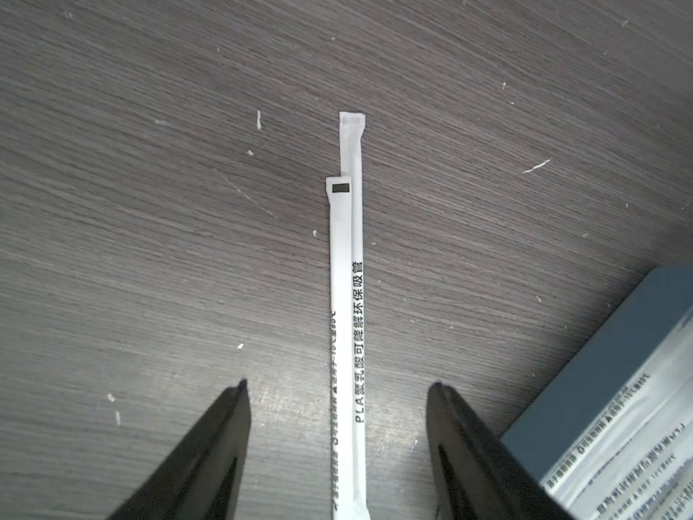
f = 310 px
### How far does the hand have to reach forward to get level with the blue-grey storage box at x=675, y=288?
109 mm.

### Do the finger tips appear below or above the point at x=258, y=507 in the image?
Above.

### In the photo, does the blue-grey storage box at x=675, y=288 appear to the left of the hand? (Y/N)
N.

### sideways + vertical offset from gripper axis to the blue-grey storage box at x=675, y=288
Right 232 mm and down 40 mm.

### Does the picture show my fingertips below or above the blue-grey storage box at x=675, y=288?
Below.

